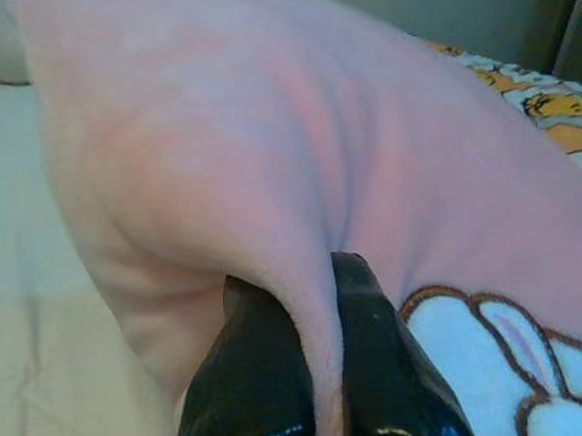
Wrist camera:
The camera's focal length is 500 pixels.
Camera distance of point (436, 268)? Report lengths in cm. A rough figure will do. 13cm.
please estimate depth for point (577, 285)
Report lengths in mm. 143mm.
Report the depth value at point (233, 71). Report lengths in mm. 135mm.
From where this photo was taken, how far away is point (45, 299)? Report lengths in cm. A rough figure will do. 42cm.
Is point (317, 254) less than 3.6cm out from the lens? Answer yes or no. No.
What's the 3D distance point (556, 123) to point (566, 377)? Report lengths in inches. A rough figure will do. 28in.
